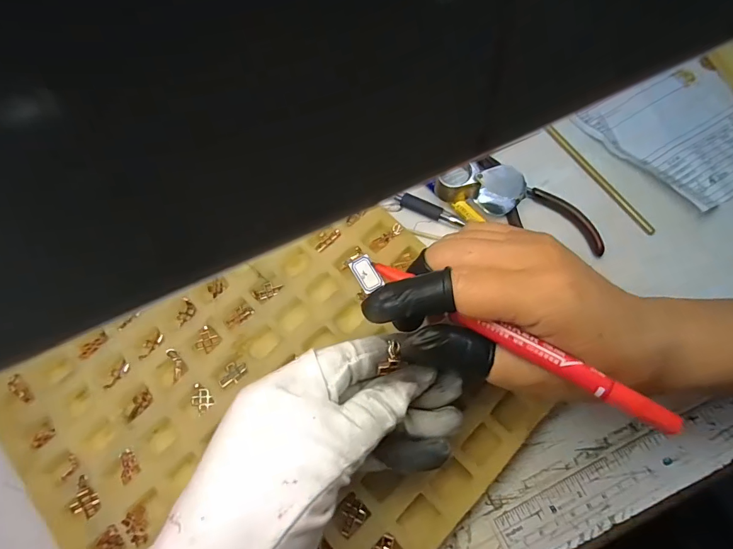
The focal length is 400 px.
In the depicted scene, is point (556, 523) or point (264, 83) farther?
point (264, 83)

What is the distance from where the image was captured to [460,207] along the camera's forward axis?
10.88 inches

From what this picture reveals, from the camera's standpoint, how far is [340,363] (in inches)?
6.90

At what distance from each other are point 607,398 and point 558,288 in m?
0.04

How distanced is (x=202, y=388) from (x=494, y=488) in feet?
0.58

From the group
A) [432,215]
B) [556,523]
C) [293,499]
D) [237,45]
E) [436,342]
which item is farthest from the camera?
[237,45]

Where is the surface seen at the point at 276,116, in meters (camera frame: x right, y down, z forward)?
(-0.117, -0.207, 0.521)

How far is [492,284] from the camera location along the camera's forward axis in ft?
0.51

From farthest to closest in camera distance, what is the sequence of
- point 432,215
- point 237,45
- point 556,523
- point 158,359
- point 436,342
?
point 237,45, point 432,215, point 158,359, point 556,523, point 436,342

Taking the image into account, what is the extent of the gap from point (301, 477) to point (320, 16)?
0.51 metres

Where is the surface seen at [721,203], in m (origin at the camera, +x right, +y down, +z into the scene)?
(0.245, -0.049, 0.276)

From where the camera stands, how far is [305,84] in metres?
0.52

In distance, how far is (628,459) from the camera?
22.2 cm

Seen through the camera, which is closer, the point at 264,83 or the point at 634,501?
the point at 634,501

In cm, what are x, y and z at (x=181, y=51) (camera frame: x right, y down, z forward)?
(-21.0, -25.4, 45.5)

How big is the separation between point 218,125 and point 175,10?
0.403 ft

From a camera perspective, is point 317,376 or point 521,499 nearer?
point 317,376

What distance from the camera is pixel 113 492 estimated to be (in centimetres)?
21.9

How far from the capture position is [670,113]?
30.1 centimetres

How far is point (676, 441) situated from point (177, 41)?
0.57 meters

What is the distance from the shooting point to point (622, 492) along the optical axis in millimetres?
216

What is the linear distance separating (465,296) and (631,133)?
0.788ft

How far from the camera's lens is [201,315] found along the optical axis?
9.95 inches
